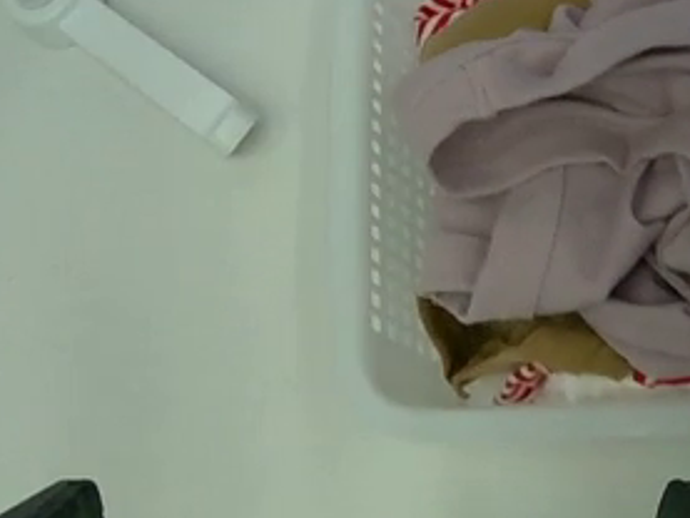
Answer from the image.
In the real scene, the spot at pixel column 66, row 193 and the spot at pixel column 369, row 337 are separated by 28.0 centimeters, point to point.
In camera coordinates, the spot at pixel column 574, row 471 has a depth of 45.9 centimeters.
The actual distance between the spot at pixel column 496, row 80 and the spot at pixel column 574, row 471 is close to 20.2 centimeters.
